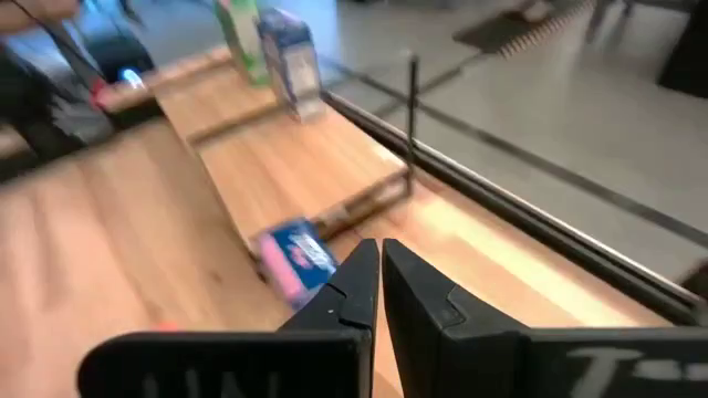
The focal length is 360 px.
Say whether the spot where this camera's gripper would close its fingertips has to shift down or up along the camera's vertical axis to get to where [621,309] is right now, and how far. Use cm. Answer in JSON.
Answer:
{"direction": "down", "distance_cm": 8.3}

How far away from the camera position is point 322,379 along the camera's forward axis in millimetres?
36

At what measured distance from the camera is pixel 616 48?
2378 mm

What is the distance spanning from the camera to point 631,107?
1918 millimetres

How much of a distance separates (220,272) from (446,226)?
25.7cm

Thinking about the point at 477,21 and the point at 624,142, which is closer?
the point at 624,142

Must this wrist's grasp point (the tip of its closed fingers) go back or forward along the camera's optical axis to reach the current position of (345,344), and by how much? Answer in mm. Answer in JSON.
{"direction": "back", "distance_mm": 74}

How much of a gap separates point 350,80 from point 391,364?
223.9 centimetres

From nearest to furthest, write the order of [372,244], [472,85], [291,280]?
[372,244] → [291,280] → [472,85]

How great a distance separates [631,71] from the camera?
2164 mm

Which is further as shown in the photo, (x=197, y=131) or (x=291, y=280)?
(x=197, y=131)

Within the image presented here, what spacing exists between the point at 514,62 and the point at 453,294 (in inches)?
105.94

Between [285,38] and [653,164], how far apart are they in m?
1.85

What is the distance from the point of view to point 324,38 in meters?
2.91

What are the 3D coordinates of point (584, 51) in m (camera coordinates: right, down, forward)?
(1.550, -0.966, 2.399)

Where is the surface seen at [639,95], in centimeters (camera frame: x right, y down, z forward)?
(158.7, -55.5, 198.3)

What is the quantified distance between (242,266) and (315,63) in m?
0.26

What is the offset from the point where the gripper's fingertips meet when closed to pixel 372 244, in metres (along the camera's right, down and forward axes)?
(-0.005, -0.005, -0.009)

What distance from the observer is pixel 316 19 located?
3231mm

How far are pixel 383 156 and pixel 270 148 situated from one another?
0.498ft

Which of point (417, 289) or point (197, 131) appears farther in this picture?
point (197, 131)

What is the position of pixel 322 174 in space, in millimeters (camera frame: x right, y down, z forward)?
(-36, -26, 434)

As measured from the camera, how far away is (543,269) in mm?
362

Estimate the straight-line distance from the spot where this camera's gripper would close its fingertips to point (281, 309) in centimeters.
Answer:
28.0

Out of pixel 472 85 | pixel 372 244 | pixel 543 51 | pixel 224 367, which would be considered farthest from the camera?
pixel 543 51

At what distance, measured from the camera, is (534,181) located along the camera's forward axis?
1.60 metres

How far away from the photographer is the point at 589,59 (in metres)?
2.32
